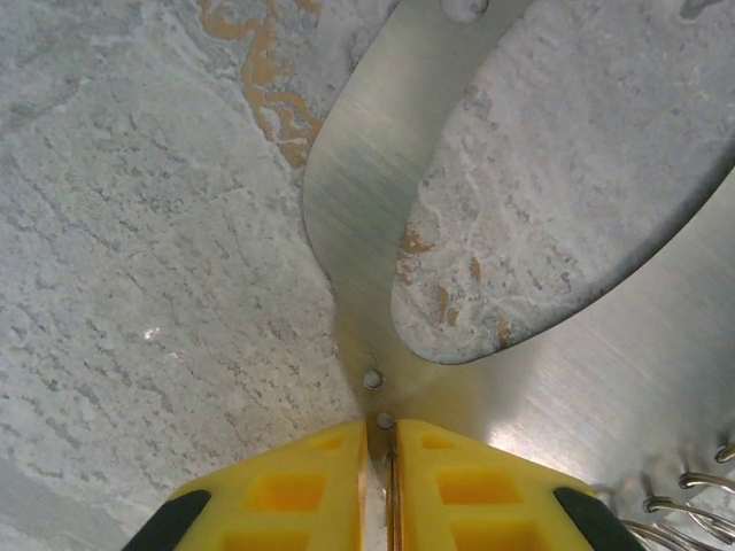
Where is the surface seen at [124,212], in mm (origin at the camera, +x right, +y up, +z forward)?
(-48, 12, 87)

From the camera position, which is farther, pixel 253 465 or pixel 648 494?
pixel 648 494

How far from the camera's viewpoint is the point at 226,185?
87mm

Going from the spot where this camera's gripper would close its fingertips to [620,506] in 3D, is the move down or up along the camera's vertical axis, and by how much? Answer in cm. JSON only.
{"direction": "down", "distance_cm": 1.9}

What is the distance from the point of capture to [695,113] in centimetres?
8.8

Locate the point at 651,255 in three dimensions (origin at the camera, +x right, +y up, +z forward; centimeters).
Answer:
(5.8, 0.4, 9.3)

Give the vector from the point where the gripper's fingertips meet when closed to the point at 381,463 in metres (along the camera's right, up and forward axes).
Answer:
(0.001, -0.006, 0.006)

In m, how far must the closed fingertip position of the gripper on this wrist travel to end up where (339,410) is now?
0.011

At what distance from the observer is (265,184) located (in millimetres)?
87

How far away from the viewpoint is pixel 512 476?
0.218ft

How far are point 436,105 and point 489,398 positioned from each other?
2.44 inches

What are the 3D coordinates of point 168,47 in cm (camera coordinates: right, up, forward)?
(-3.7, 4.2, 8.2)

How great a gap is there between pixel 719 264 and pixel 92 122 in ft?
0.424

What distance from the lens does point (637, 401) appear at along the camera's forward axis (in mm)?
100

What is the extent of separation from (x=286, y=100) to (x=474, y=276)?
0.050m

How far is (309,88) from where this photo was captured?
0.276 ft

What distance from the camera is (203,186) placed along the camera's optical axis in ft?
0.284

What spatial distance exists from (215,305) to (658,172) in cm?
9.4

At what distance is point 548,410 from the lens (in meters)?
0.099

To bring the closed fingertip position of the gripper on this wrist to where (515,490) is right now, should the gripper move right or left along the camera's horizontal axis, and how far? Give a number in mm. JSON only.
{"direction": "right", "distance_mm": 19}

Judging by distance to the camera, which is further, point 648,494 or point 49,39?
point 648,494

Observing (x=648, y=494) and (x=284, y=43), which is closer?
(x=284, y=43)

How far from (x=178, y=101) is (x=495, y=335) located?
3.06 inches

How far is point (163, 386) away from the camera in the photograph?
9.3 cm
